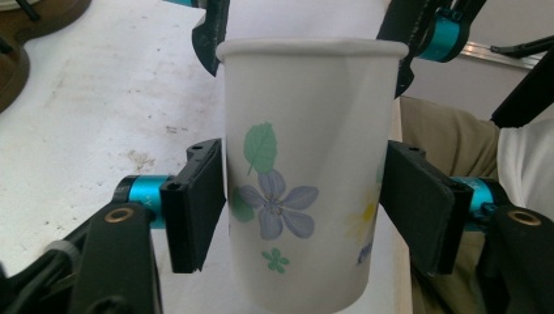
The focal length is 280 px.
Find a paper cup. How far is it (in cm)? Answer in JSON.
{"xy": [310, 87], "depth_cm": 6.4}
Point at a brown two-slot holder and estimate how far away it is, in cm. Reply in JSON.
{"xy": [24, 26], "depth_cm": 23.4}
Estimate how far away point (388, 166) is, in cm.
9.1
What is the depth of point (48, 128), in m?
0.204
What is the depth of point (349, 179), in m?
0.072
